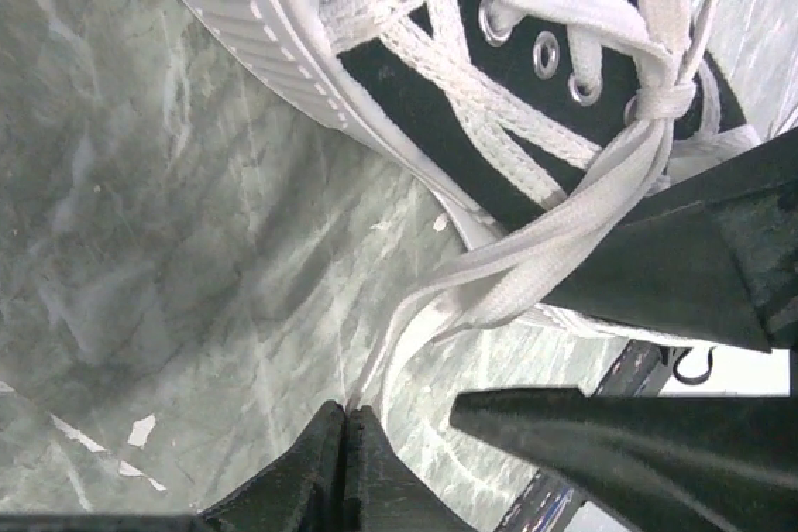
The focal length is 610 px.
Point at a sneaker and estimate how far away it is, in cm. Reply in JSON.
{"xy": [487, 88], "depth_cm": 11.1}
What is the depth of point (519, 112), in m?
0.12
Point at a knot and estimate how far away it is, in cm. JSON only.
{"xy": [660, 102], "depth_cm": 12.4}
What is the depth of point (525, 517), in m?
0.39
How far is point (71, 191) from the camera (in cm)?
11.4
